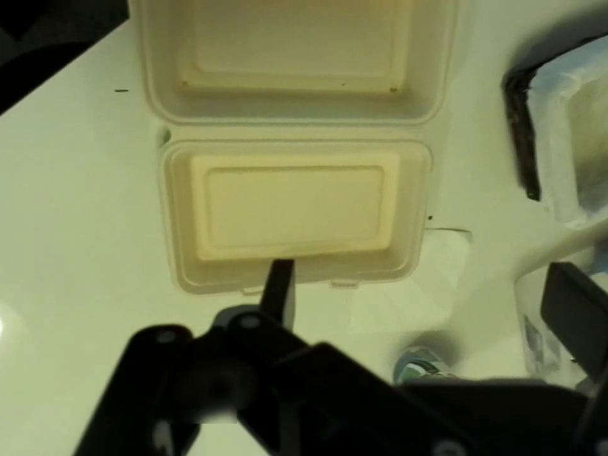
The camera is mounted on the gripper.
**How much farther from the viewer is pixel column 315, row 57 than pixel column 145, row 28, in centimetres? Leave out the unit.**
6.5

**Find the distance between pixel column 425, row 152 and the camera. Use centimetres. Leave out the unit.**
39.2

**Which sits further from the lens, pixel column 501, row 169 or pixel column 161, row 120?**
pixel column 501, row 169

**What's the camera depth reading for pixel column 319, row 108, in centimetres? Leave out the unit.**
37.9

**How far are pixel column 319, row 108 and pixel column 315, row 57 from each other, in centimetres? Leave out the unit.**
4.4

